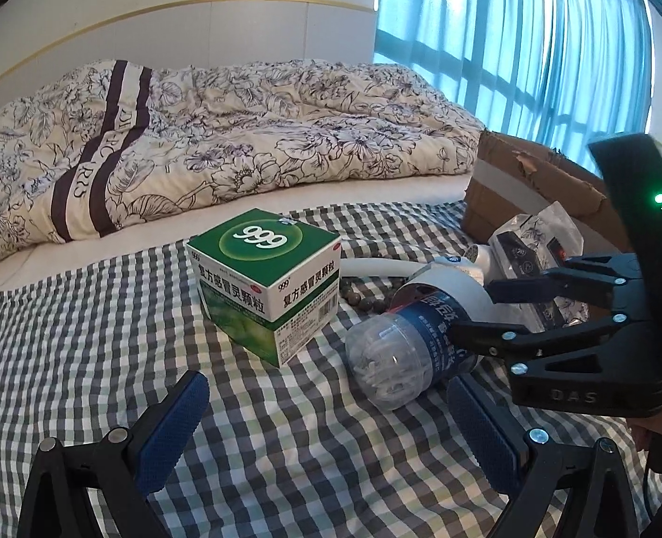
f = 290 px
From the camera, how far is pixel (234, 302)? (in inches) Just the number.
7.1
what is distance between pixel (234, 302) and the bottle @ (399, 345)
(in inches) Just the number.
4.2
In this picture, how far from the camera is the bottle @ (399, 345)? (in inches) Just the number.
6.3
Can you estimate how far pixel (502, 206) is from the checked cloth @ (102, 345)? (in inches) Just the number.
17.3
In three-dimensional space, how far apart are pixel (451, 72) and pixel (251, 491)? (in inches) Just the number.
72.8
